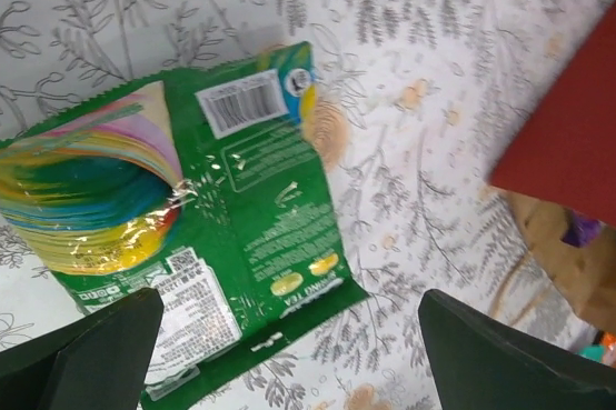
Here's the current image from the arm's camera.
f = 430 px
Once the photo is flipped top to bottom, which side of the frame holds the green packet at pixel (179, 183), left or right? -> left
In image coordinates where x increases rightward, what sign, positive or negative, does the horizontal displacement from the barcode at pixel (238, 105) to the purple packet at pixel (584, 228) have? -> positive
In a copy of this image mirrored top-to-bottom, is the purple packet at pixel (584, 228) to the right or left of the green packet at pixel (179, 183)? -> right
Is a right pan the correct fix for the floral cloth at pixel (436, 63) being off-centre? -> yes
In a depth image where larger numbers mean farther from the camera, which would have the larger value, the green packet at pixel (179, 183) or the purple packet at pixel (584, 228)? -> the purple packet
